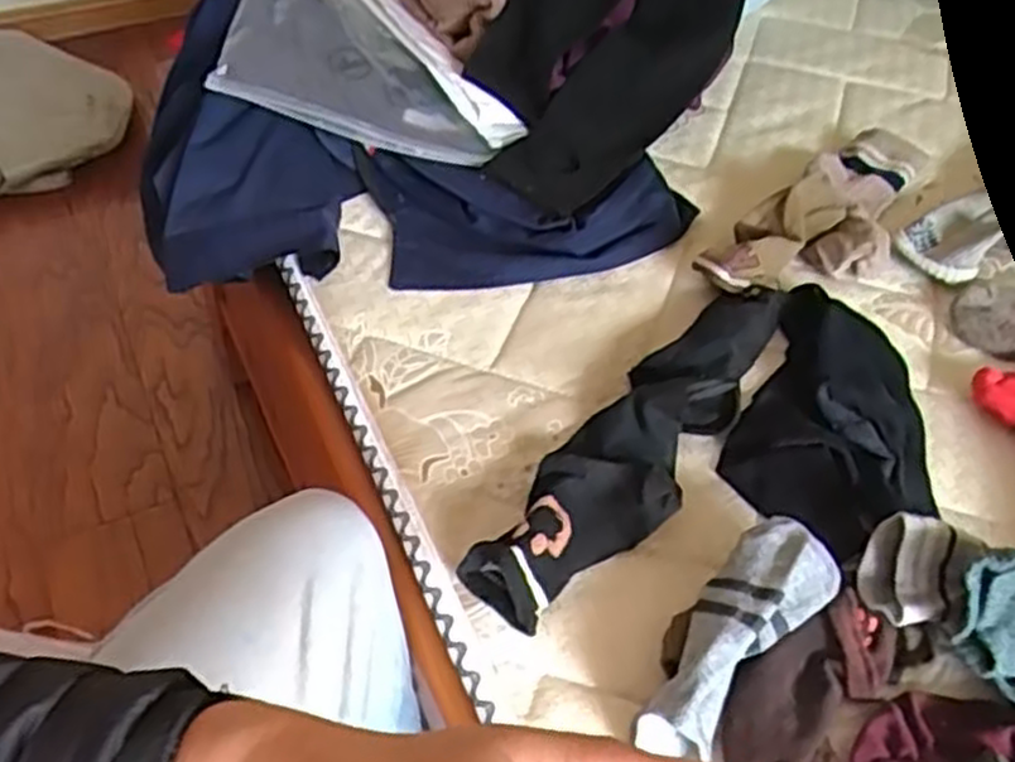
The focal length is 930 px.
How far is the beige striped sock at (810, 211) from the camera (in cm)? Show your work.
Opposite edges: (733, 292), (913, 144)
Physical size ≈ 19.8 cm
Apparent size = √((913 - 733)² + (292 - 144)²) = 233 px
Distance from the camera = focal length · physical size / apparent size = 930 · 19.8 / 233 = 79.0 cm
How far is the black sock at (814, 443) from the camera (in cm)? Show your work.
Opposite edges: (753, 396), (938, 515)
Physical size ≈ 15.4 cm
Apparent size = √((938 - 753)² + (515 - 396)²) = 220 px
Distance from the camera = focal length · physical size / apparent size = 930 · 15.4 / 220 = 65.1 cm
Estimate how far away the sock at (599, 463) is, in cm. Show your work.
Opposite edges: (784, 295), (479, 600)
Physical size ≈ 29.6 cm
Apparent size = √((784 - 479)² + (600 - 295)²) = 431 px
Distance from the camera = focal length · physical size / apparent size = 930 · 29.6 / 431 = 63.9 cm
